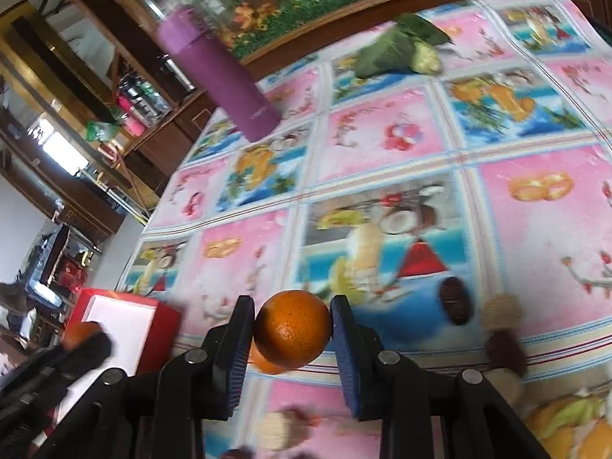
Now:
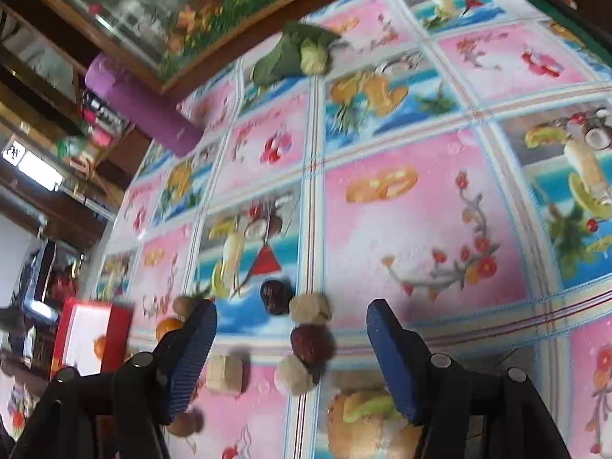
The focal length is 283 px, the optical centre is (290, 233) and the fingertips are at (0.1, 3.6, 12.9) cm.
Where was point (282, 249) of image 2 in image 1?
[445, 244]
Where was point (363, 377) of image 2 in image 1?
[558, 386]
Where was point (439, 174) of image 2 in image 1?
[589, 182]
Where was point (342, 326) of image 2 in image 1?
[531, 331]
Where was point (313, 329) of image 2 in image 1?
[511, 336]
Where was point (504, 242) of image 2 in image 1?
out of view
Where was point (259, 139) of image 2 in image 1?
[373, 127]
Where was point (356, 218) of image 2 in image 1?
[526, 216]
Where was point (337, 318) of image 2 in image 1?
[525, 323]
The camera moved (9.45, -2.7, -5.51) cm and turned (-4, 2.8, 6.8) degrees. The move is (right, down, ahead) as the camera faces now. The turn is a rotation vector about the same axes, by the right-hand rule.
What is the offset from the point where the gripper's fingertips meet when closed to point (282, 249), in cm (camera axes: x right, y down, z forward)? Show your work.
Match in image 1: (445, 244)
Lens distortion: too large to triangulate
Depth ≈ 21.9 cm
Right of the camera = (x − centre x) × depth ÷ focal length = (282 − 290) × 21.9 ÷ 283 = -0.6 cm
Down from the camera = (y − centre y) × depth ÷ focal length = (249 − 233) × 21.9 ÷ 283 = 1.2 cm
From the fingertips = (right, down, depth) − fingertips = (-0.6, 1.2, 21.9) − (0.1, 3.6, 12.9) = (-0.7, -2.4, 9.0) cm
Between the fingers? no
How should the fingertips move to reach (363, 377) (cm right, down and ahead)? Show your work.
Match in image 1: (558, 386)
Lens distortion: too large to triangulate
Depth ≈ 14.0 cm
Right of the camera ≈ 4.1 cm
Down from the camera ≈ 8.1 cm
From the fingertips = (right, down, depth) − fingertips = (4.1, 8.1, 14.0) − (0.1, 3.6, 12.9) = (4.0, 4.5, 1.1) cm
Between the fingers? no
